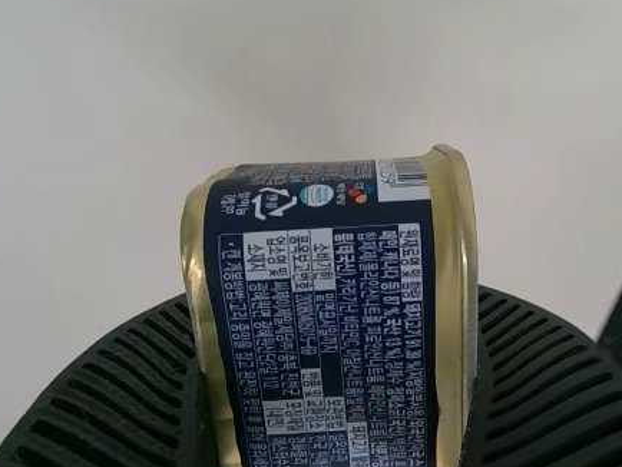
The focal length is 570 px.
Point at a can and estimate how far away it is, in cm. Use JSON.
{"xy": [330, 274], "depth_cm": 9.0}
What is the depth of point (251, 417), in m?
0.096
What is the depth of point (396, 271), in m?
0.090
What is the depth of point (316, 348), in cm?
9.3
